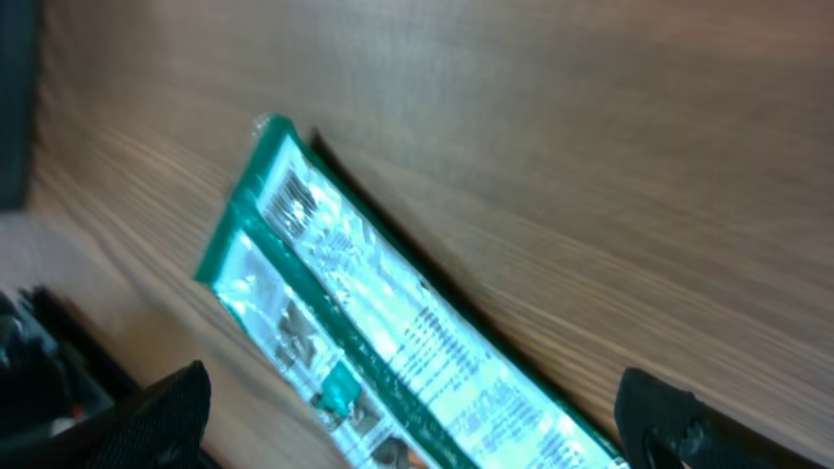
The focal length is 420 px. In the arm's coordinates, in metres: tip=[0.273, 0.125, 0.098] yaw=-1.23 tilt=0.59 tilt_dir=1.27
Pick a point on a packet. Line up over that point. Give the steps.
Packet: at (421, 397)
Going straight down, the gripper lands at: (532, 289)
Offset right in the picture ≈ -0.050 m
Offset up in the picture ≈ -0.059 m
Picture right, in the arm's axes = (cos(yaw), sin(yaw)) = (cos(-1.23), sin(-1.23)) = (0.334, -0.942)
Picture up, in the arm's axes = (-sin(yaw), cos(yaw)) = (0.942, 0.334)
Move = offset right × picture right + offset up × picture up = -0.050 × (0.334, -0.942) + (-0.059) × (0.942, 0.334) = (-0.072, 0.027) m
New position = tip + move = (0.273, 0.125) + (-0.072, 0.027) = (0.201, 0.152) m
Distance to move = √((-0.072)² + 0.027²) = 0.077 m
Lined up already (within 0.02 m)? 0.077 ≥ 0.02, so no
